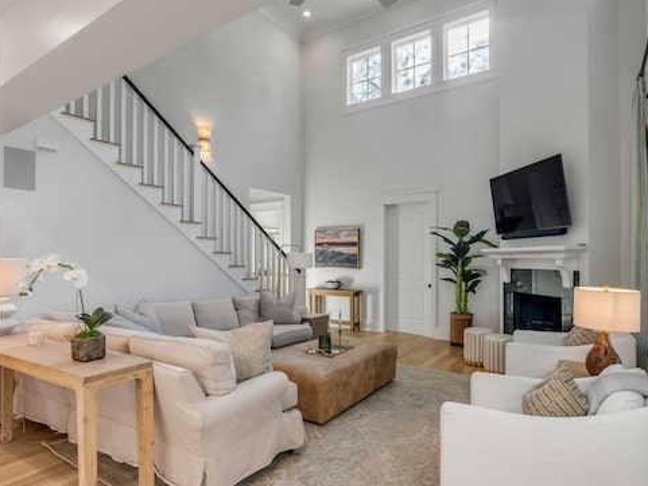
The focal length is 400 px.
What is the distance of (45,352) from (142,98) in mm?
3323

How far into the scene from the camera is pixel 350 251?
7.37 metres

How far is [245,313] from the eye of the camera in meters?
5.06

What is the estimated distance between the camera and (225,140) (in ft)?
22.1

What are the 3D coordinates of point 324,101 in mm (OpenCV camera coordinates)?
(0, -2738, 7949)

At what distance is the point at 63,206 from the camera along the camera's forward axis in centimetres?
369

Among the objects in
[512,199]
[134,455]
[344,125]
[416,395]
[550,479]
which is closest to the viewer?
[550,479]

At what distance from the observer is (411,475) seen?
2.41m

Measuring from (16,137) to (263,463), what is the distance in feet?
10.7

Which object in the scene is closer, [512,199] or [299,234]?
[512,199]

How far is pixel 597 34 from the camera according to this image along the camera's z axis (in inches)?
179

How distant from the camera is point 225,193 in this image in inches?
223

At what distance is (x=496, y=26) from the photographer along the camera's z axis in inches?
224

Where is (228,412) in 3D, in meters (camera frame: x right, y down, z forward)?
(-0.50, 0.89, 2.10)

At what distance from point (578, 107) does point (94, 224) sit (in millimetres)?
5249

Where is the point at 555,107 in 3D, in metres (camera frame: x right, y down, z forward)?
(2.72, -1.59, 4.79)

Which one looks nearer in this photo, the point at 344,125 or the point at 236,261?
the point at 236,261

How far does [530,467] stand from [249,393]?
143 cm

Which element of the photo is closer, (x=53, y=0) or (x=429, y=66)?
(x=53, y=0)

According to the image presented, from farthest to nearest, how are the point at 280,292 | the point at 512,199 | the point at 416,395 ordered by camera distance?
the point at 280,292, the point at 512,199, the point at 416,395

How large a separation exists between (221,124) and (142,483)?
5.70 meters

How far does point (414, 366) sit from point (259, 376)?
2.83 m

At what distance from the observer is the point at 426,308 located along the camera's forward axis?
6.69 m
